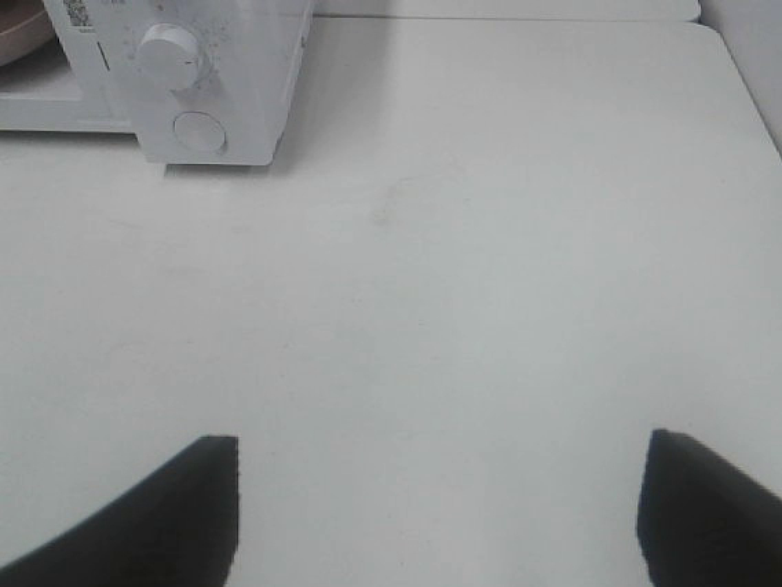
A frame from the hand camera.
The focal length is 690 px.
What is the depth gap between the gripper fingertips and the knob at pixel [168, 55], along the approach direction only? approx. 35.5 cm
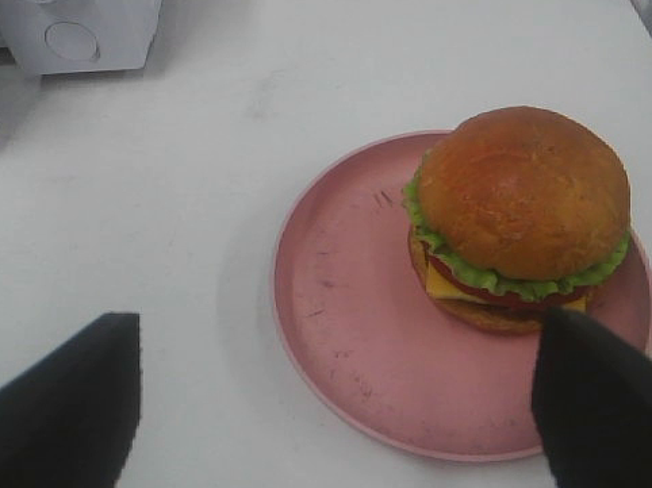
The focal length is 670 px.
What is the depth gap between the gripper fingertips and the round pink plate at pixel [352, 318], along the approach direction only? approx. 22.7 cm
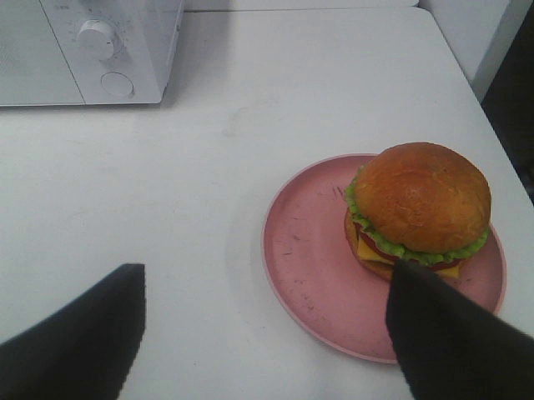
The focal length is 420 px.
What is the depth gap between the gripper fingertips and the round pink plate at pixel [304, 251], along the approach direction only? approx. 24.0 cm
